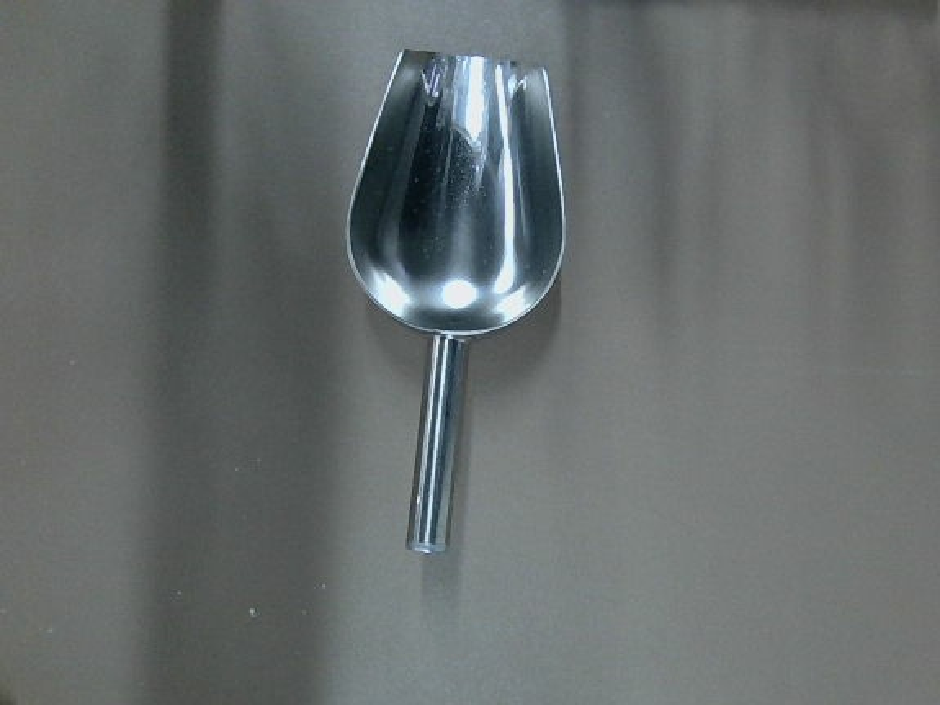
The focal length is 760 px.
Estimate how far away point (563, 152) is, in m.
0.380
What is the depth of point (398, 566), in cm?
37.7
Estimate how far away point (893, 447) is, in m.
0.391
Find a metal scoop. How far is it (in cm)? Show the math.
Location: (455, 213)
Endpoints: (430, 552), (469, 56)
Size in the image = √((469 − 430)² + (552 − 56)²) = 498 px
Real size ≈ 23.3 cm
Depth = focal length × real size ÷ size in the image = 760 × 23.3 ÷ 498 = 35.6 cm
